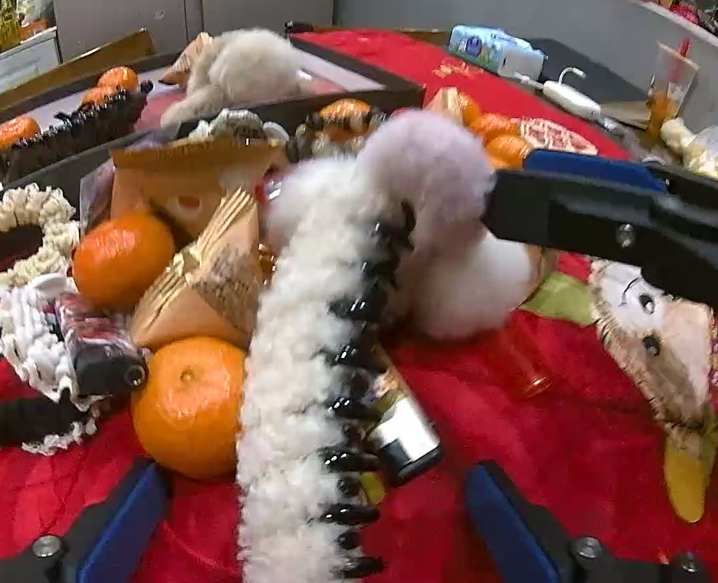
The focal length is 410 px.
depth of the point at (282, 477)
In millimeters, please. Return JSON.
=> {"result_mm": 80}
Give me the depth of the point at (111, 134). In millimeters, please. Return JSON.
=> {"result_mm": 225}
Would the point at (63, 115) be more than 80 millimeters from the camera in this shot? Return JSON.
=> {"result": true}
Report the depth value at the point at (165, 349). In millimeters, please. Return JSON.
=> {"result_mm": 101}
